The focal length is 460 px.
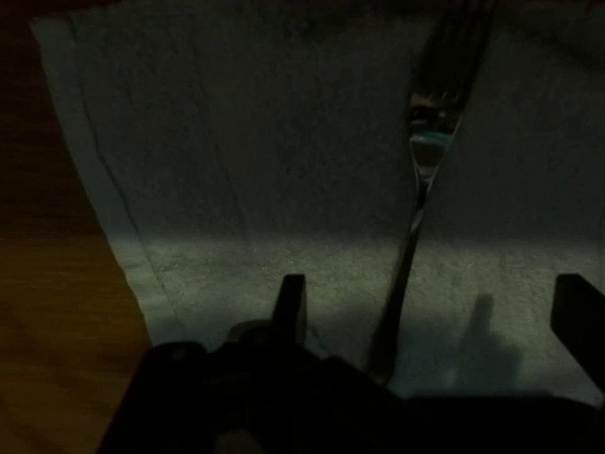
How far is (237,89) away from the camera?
188 millimetres

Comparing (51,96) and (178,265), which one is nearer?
(51,96)

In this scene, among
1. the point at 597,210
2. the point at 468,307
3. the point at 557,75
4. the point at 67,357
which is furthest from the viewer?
the point at 67,357

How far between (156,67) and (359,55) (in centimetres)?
8.0

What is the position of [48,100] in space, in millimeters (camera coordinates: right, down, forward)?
(-103, -52, 200)

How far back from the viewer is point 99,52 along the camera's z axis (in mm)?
189

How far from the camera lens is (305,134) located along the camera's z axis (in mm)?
192

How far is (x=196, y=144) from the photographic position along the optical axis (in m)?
0.20

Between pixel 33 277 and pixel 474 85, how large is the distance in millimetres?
220

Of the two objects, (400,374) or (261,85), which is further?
(400,374)

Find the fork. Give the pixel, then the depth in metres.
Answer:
[423,180], 0.193 metres

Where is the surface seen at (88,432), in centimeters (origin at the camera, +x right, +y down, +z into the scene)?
(-12.2, 11.8, 27.7)

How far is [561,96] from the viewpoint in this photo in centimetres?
17.3

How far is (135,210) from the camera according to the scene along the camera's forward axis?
215 mm

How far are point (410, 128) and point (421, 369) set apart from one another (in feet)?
0.41

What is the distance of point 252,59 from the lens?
7.20 inches

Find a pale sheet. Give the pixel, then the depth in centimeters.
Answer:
(292, 158), 19.7 centimeters

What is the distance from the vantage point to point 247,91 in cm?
18.8
